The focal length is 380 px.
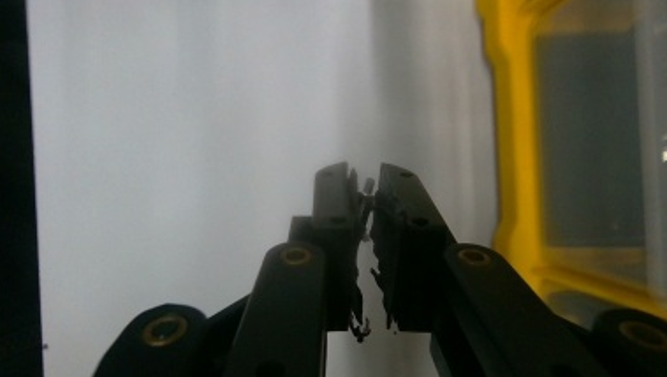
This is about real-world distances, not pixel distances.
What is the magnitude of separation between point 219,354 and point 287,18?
171 millimetres

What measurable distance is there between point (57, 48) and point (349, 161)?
0.498ft

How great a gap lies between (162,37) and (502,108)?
6.70 inches

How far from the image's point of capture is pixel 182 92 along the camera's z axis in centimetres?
18.5

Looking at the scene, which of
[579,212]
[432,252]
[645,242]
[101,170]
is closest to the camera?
[432,252]

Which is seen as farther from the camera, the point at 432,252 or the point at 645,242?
the point at 645,242

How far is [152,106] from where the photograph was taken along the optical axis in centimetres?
18.3

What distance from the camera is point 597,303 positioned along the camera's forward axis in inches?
5.87

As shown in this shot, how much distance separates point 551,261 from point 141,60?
21.5cm

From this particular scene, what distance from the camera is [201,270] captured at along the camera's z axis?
0.186 meters

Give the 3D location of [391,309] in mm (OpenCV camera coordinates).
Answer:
(12, 26, 83)

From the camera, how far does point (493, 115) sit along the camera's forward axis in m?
0.203

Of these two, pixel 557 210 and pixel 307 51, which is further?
pixel 307 51

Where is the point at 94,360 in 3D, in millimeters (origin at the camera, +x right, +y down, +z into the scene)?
(-114, 82, 180)

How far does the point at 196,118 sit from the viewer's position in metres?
0.186

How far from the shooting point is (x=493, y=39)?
185 millimetres

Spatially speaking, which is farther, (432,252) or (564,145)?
(564,145)

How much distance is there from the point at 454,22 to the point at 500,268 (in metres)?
0.169

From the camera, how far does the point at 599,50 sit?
0.143 metres

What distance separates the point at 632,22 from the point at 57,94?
0.773ft

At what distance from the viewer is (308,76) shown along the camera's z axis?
7.57 inches

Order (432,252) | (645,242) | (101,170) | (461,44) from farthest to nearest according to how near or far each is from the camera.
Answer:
1. (461,44)
2. (101,170)
3. (645,242)
4. (432,252)

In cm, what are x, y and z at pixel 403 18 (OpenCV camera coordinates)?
(3.7, -8.9, 19.8)
